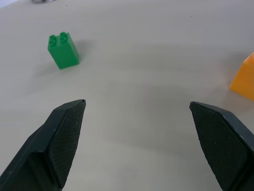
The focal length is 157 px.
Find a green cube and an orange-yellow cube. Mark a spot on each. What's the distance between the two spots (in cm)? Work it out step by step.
Green cube: pixel (63, 50), depth ≈ 23.8 cm
Orange-yellow cube: pixel (243, 77), depth ≈ 16.4 cm
Gap across the image ≈ 22.8 cm
Depth gap = 23.8 − 16.4 = 7.4 cm
Straight-line distance = √(gap across the image² + depth gap²) = √(22.8² + 7.4²) = 24.0 cm
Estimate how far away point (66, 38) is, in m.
0.240
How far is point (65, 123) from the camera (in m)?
0.070
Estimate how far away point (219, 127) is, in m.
0.071
